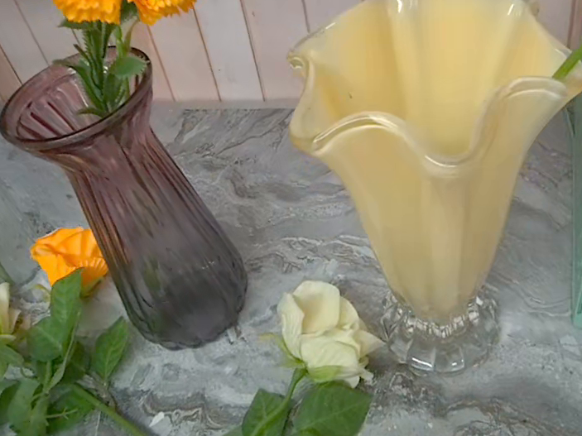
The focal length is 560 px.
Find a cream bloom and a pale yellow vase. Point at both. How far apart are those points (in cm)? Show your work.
Cream bloom: pixel (326, 339), depth ≈ 39.6 cm
Pale yellow vase: pixel (430, 94), depth ≈ 34.0 cm
Difference in the image plane ≈ 16.5 cm
Depth difference = 39.6 - 34.0 = 5.6 cm
Distance = sqrt(difference in the image plane^2 + depth difference^2) = sqrt(16.5^2 + 5.6^2) = 17.4 cm
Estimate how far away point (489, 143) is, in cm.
25.9
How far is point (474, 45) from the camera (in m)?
0.320
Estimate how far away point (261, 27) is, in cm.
66.9
